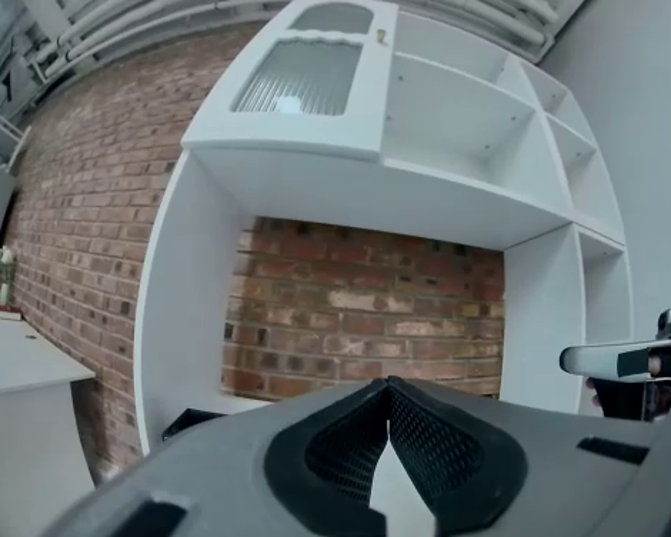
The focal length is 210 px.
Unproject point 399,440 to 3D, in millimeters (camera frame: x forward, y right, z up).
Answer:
(86, 28, -86)

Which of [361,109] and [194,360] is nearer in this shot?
[361,109]

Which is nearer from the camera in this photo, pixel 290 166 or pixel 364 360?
pixel 290 166

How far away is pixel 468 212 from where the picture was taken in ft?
1.118

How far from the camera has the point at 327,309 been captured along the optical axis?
536 millimetres

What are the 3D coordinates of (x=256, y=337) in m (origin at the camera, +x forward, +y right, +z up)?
(0.528, -0.201, -0.171)

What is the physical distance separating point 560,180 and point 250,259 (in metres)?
0.747

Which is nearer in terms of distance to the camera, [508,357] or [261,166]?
[261,166]

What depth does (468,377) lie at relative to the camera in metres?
0.487

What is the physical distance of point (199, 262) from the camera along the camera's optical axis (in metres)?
0.358

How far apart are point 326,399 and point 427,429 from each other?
4.4 cm

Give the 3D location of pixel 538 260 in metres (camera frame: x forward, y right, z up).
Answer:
(0.348, 0.445, 0.019)

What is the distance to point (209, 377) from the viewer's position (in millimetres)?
396

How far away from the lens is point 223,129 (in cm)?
26.9

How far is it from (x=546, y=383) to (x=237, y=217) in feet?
2.456

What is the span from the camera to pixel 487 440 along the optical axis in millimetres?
43

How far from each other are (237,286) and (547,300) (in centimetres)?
72.8

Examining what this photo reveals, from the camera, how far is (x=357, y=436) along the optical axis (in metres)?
0.077

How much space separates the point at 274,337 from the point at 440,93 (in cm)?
71.6

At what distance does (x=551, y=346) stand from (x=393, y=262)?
0.421 m

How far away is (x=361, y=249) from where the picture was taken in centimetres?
56.1
